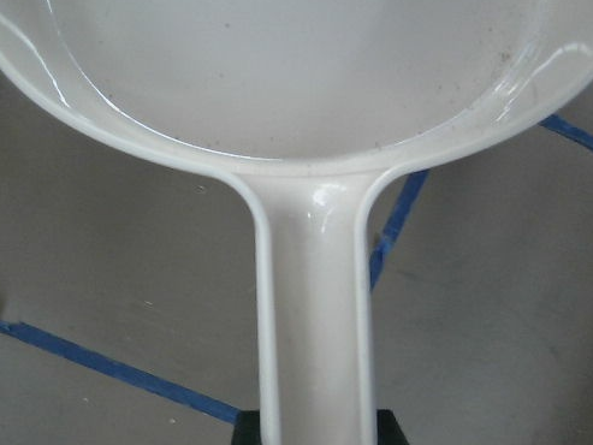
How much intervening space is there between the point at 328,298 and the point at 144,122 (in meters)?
0.105

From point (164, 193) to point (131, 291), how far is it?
5.8 cm

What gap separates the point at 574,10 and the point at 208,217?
0.640 ft

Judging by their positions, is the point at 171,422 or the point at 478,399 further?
the point at 478,399

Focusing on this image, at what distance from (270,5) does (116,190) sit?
0.461 ft

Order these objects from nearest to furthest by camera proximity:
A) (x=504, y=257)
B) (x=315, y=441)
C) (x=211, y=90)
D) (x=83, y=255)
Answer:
(x=315, y=441) → (x=211, y=90) → (x=83, y=255) → (x=504, y=257)

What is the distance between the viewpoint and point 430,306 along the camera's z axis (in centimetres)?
32.7

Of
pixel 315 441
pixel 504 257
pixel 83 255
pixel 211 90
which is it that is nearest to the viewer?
pixel 315 441

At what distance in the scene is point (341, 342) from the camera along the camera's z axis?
143 millimetres

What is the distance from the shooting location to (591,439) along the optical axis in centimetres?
34.8

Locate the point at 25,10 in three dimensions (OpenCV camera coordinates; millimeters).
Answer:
(-91, -72, 187)

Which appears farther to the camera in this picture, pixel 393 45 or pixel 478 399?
pixel 478 399

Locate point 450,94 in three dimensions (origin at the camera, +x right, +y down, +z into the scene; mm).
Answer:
(56, -47, 208)

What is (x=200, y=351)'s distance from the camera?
1.025 ft

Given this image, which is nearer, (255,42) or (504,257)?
(255,42)

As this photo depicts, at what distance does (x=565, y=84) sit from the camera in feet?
0.550

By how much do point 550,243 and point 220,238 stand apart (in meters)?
0.191

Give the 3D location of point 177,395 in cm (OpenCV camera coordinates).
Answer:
(-6.8, 9.8, 31.2)

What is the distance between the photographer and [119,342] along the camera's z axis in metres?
0.305

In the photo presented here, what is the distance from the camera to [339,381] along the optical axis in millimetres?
142

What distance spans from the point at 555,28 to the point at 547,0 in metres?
0.014

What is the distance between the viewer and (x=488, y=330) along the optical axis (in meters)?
0.333

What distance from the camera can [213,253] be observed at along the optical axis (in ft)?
1.017
